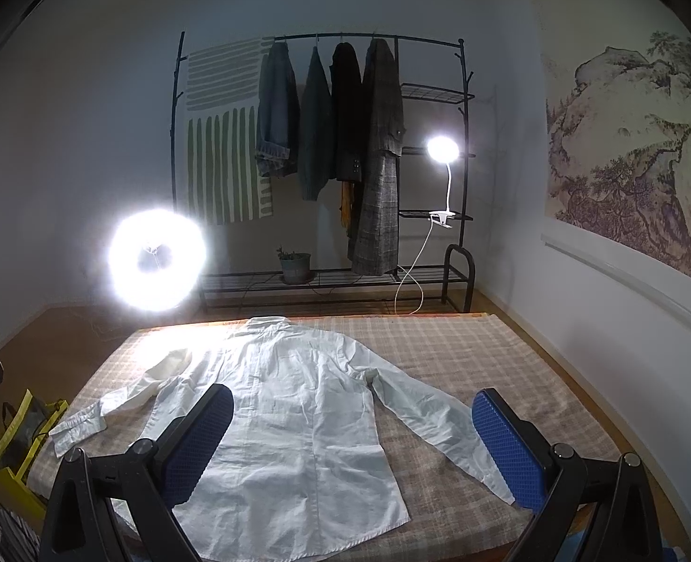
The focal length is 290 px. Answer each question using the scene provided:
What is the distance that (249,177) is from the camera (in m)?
1.155

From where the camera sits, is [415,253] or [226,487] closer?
[226,487]

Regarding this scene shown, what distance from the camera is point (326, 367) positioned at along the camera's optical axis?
524 millimetres

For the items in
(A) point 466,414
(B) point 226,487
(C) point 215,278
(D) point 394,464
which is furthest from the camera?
(C) point 215,278

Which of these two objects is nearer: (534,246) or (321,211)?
(534,246)

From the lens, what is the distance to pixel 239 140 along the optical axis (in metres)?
1.091

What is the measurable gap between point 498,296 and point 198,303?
5.715 ft

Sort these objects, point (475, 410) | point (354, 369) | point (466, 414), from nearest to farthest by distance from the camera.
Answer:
point (475, 410) → point (466, 414) → point (354, 369)

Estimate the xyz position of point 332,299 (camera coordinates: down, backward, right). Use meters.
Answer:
(0.102, -1.597, -0.072)

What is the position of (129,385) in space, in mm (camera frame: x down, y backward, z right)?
(215, -469, -470)

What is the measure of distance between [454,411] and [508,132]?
149.5 centimetres

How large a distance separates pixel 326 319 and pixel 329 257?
947 millimetres

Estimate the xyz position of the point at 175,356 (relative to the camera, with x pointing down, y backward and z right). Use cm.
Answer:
(16.1, -55.2, -38.1)

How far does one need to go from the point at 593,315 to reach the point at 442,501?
986 millimetres

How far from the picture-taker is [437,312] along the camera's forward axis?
1473 millimetres

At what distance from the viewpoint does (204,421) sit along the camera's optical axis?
81mm

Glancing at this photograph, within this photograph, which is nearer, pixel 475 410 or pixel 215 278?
pixel 475 410

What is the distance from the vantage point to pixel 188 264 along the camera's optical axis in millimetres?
771

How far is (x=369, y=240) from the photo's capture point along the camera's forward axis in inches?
42.26

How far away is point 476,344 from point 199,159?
4.195ft

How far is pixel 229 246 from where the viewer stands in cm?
159.7

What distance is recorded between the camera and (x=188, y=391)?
0.451 metres

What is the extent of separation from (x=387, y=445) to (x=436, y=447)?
74 mm
